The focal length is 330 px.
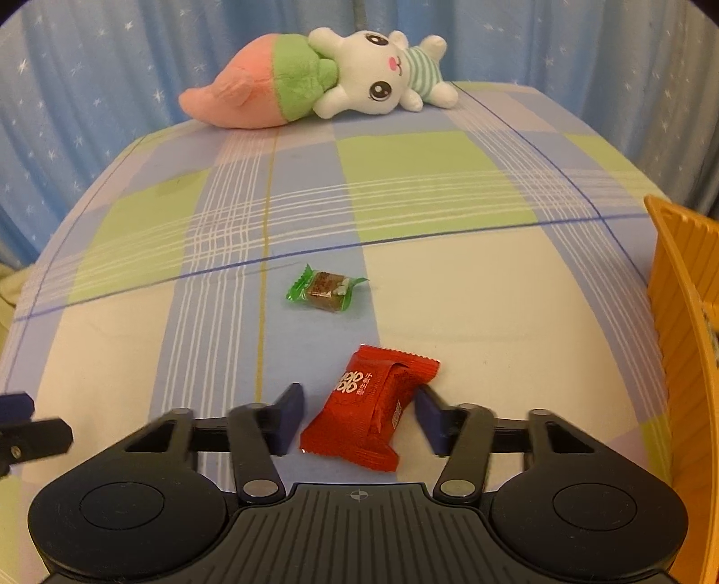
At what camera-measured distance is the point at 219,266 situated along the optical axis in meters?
0.242

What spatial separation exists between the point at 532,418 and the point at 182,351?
0.203 meters

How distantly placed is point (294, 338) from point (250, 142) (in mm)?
302

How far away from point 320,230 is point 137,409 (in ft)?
0.606

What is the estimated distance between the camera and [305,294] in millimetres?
203

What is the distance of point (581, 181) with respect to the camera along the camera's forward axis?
0.892 ft

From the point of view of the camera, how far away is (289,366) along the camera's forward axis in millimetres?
188

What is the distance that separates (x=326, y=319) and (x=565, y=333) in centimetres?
15.1

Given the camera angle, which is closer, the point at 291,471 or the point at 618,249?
the point at 291,471

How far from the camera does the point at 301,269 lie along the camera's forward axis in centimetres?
23.1

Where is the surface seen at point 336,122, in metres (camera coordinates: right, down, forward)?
(-0.026, -0.235, 0.376)

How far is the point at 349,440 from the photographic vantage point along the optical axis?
0.462ft

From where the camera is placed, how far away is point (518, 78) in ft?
1.634

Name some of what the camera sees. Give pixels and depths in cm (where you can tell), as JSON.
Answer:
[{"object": "white rabbit", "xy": [315, 86], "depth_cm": 33.1}, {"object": "red snack packet", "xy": [371, 411], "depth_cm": 14.3}, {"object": "green-wrapped candy", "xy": [326, 290], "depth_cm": 20.2}, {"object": "orange basket", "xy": [683, 342]}]

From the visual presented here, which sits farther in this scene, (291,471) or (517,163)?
(517,163)

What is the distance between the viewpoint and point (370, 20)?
0.429 metres

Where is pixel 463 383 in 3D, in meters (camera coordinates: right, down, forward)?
(0.056, 0.039, 0.172)

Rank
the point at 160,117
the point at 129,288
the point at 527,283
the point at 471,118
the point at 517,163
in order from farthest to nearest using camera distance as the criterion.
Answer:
the point at 160,117 → the point at 471,118 → the point at 517,163 → the point at 129,288 → the point at 527,283
